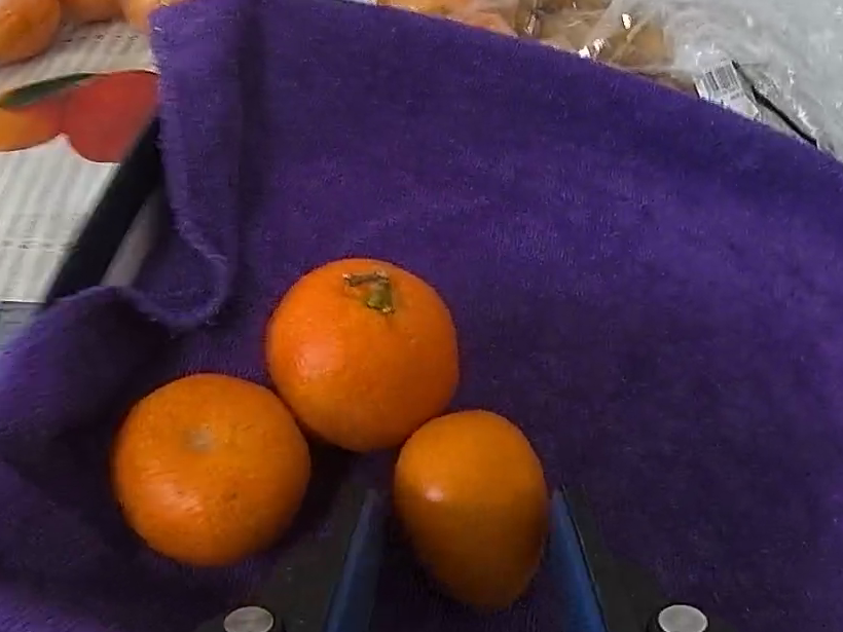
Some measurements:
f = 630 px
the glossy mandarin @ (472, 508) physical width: 2.8 cm.
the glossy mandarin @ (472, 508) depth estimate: 10.9 cm.
